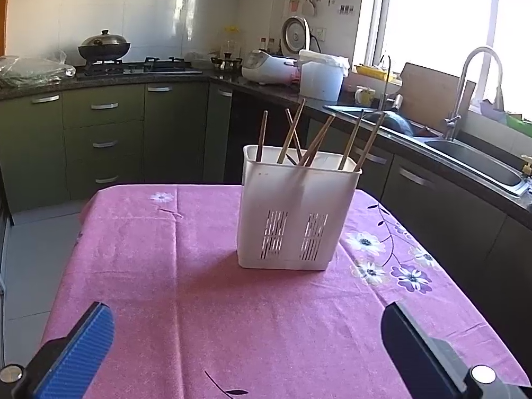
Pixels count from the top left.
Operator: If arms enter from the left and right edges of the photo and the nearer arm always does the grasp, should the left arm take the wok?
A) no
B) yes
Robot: B
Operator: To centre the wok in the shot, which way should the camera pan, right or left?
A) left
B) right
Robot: A
